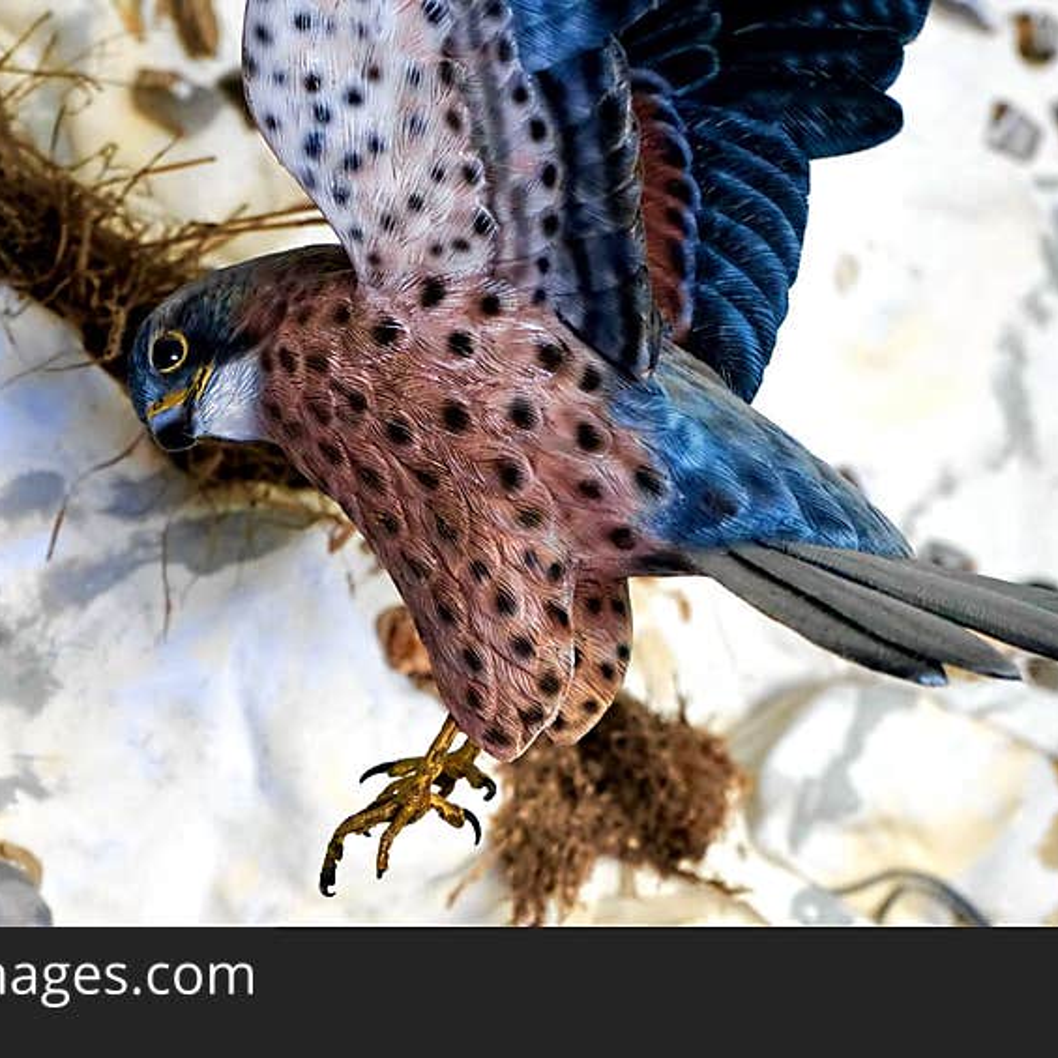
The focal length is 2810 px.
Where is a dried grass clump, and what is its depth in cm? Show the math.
Position in the image: (609, 806)
Edge pixels: (500, 860), (727, 749)
Apparent size = √((727 - 500)² + (860 - 749)²) = 253 px
Real size ≈ 7.3 cm
Depth = focal length × real size / apparent size = 2810 × 7.3 / 253 = 81.1 cm
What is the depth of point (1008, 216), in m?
0.952
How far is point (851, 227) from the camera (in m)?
0.920
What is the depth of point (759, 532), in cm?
59.6
